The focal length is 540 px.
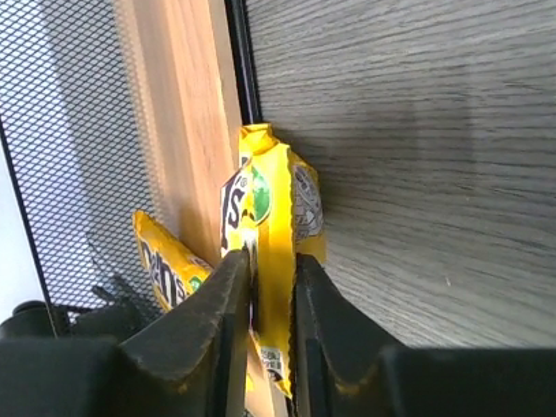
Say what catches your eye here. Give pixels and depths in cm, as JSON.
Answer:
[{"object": "yellow candy bag", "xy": [276, 205], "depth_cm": 14.2}]

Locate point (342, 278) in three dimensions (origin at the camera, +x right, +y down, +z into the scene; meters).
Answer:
(0.024, 0.026, 0.203)

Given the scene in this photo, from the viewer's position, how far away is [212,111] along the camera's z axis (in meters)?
0.232

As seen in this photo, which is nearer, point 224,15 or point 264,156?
point 264,156

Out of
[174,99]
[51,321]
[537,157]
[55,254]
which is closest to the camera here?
[537,157]

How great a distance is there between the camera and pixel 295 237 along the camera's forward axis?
14.0 centimetres

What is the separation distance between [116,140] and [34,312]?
0.199 m

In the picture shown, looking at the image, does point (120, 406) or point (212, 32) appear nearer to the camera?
point (120, 406)

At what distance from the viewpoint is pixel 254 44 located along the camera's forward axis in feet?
0.709

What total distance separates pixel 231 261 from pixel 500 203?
0.067 m

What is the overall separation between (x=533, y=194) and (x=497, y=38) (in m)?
0.036

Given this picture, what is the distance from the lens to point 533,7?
0.355 feet

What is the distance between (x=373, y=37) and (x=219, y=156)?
0.104m

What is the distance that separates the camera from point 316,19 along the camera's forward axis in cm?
17.5

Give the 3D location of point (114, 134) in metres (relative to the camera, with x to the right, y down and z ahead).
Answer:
(-0.153, -0.069, 0.499)

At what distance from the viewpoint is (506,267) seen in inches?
5.21

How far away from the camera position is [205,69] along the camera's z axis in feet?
0.749

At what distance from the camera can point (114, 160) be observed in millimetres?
526
